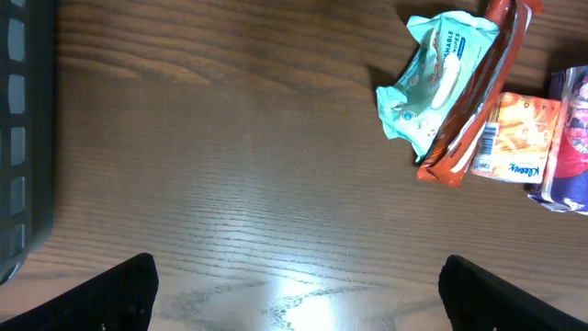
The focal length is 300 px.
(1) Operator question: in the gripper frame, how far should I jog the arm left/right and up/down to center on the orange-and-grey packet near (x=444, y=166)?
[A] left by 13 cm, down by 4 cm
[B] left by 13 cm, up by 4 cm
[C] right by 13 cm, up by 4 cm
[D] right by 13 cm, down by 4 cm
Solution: [D] right by 13 cm, down by 4 cm
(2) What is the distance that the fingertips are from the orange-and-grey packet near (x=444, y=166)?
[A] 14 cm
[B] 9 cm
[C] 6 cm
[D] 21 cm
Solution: [D] 21 cm
